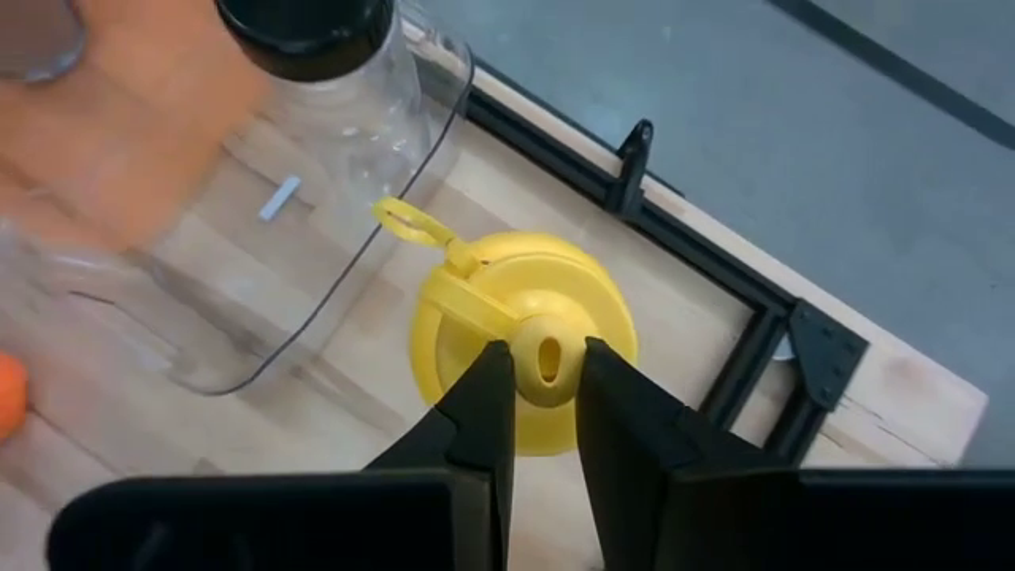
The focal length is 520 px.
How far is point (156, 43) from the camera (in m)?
0.410
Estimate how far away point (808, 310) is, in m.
0.375
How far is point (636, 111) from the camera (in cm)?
137.2
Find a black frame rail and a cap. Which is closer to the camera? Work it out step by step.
Black frame rail: at (830, 348), depth ≈ 37.1 cm
Cap: at (308, 40), depth ≈ 19.3 cm
Depths: 19.3 < 37.1
Closer: cap
